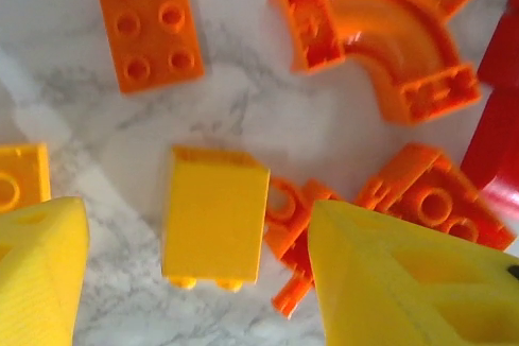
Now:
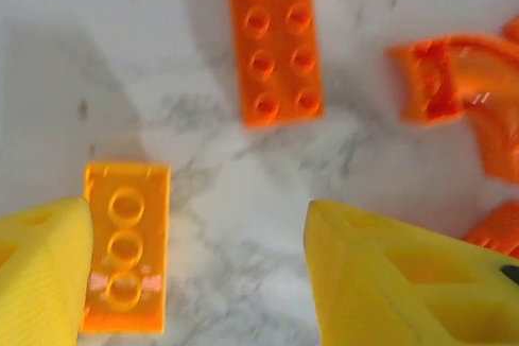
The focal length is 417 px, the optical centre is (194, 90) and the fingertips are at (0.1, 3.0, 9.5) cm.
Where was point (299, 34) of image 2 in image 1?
out of view
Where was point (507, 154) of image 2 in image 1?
[398, 94]
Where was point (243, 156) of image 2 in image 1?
[129, 126]
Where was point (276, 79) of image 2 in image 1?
[145, 39]
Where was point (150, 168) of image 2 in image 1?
[18, 148]
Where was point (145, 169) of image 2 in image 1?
[14, 150]
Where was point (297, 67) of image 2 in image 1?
[167, 25]
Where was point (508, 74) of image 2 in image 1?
[391, 12]
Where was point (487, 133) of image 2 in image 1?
[377, 74]
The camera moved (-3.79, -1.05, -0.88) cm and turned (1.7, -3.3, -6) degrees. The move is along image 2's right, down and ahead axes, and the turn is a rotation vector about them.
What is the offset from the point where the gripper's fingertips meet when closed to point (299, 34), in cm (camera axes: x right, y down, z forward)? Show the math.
In image 1: out of view, so can't triangulate
Depth ≈ 15.9 cm
Right of the camera = (x - centre x) · depth / focal length = (299 - 194) · 15.9 / 417 = 4.0 cm
Down from the camera = (y - centre y) · depth / focal length = (34 - 90) · 15.9 / 417 = -2.1 cm
Offset = (right, down, depth) - fingertips = (4.0, -2.1, 15.9) - (0.1, 3.0, 9.5) = (3.9, -5.1, 6.4) cm
Between the fingers? no
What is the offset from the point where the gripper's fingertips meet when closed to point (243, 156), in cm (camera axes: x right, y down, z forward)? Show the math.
In image 1: (129, 126)
Lens distortion: small
With the camera's turn undone = (129, 126) rotated by (-1.7, 3.3, 6) degrees = (149, 132)
Parallax in x = 149 - 243 = -94 px
Pixels from centre = 149 - 194 = -45 px
Depth = (focal length · move right - pixels from centre · move ahead) / parallax = (417 · (-3.79) - (-45) · (-0.88)) / (-94) = (-1580.43 - 39.6) / (-94) = -1620.03 / (-94) = 17.2 cm
Right of the camera = (x - centre x) · depth / focal length = (243 - 194) · 17.2 / 417 = 2.0 cm
Down from the camera = (y - centre y) · depth / focal length = (156 - 90) · 17.2 / 417 = 2.7 cm
Offset = (right, down, depth) - fingertips = (2.0, 2.7, 17.2) - (0.1, 3.0, 9.5) = (1.9, -0.3, 7.7) cm
Between the fingers? no
